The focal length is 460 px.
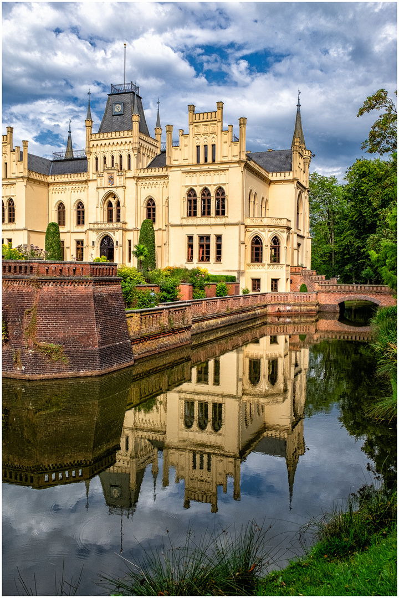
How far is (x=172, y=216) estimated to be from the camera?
38.9 meters

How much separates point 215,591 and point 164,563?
3.42ft

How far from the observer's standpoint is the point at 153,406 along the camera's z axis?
496 inches

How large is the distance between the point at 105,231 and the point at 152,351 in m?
25.5

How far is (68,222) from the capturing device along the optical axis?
149 ft

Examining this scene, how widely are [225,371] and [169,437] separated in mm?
6681

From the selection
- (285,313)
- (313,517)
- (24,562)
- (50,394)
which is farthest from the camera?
(285,313)

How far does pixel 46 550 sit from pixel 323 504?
4.30 metres

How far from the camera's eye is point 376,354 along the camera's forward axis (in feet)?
65.4

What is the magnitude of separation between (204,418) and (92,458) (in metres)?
3.51

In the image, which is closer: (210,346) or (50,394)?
(50,394)

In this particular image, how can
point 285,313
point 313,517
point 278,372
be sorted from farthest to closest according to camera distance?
1. point 285,313
2. point 278,372
3. point 313,517

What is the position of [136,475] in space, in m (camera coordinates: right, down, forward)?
(-1.18, 3.32, 8.64)

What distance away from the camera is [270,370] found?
57.8 ft

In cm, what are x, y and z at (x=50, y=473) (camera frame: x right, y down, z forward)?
(-280, 326, 863)

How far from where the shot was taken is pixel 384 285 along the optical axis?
38812 millimetres

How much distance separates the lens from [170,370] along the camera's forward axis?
16.9m

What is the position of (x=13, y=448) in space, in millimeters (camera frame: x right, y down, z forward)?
(-3839, 3074, 9492)

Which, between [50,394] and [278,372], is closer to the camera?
[50,394]

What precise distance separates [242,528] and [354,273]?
44.9m

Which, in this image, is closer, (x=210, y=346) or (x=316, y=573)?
(x=316, y=573)

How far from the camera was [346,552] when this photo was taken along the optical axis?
19.4ft

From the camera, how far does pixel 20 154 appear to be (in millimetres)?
43938
